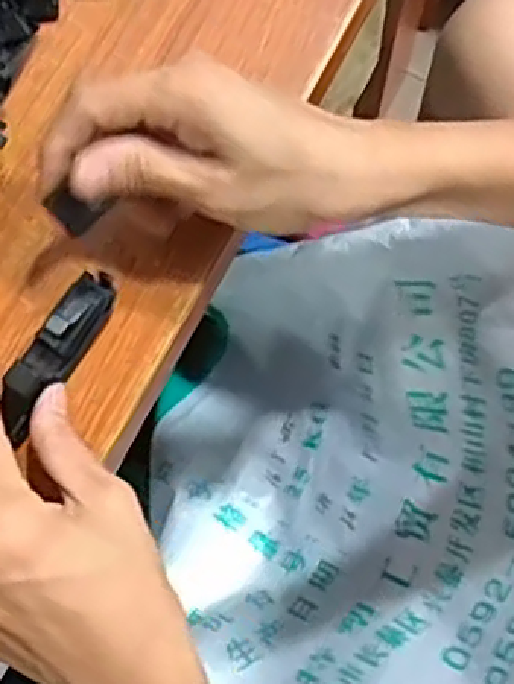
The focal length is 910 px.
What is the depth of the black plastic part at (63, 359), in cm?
35.0
